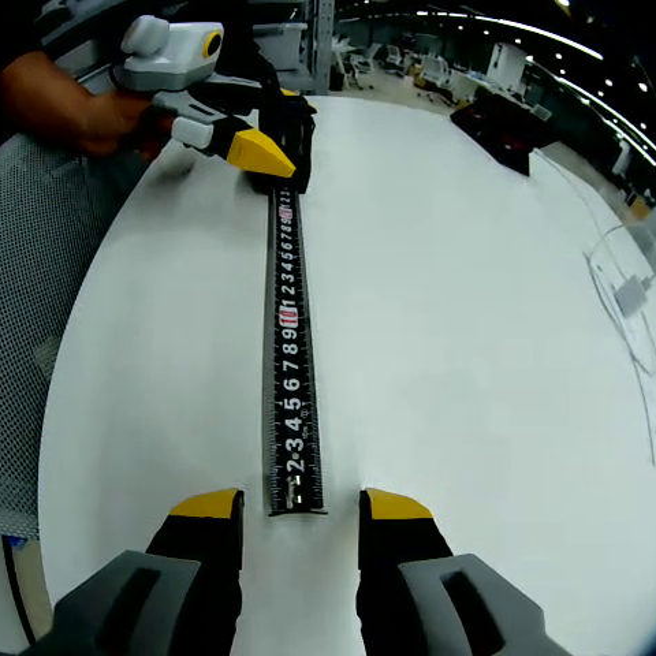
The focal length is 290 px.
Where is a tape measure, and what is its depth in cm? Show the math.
Position in the image: (290, 388)
Opposite edges: (267, 351), (311, 348)
Apparent span = √((311 - 267)² + (351 - 348)²) = 44 px
Actual span ≈ 2.3 cm
Distance from the camera = focal length × actual span / apparent span = 290 × 2.3 / 44 = 15.2 cm
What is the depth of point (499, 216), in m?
0.229
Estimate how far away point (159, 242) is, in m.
0.203
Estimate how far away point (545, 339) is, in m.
0.168
